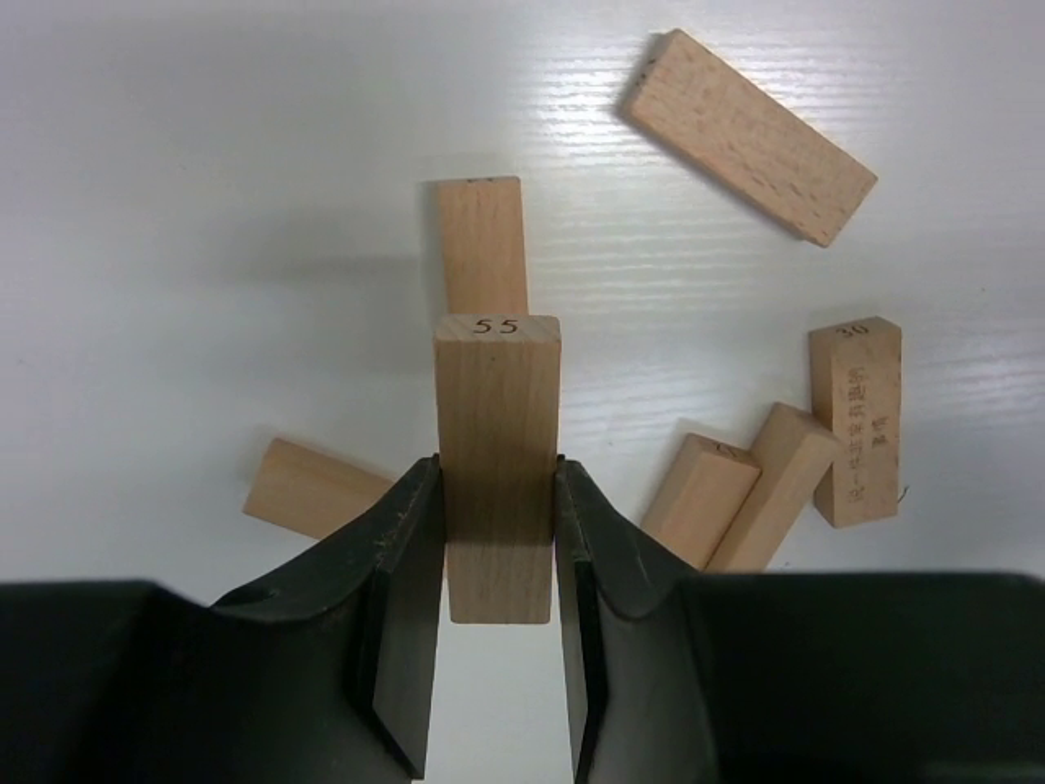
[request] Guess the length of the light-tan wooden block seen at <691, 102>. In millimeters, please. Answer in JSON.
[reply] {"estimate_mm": 76}
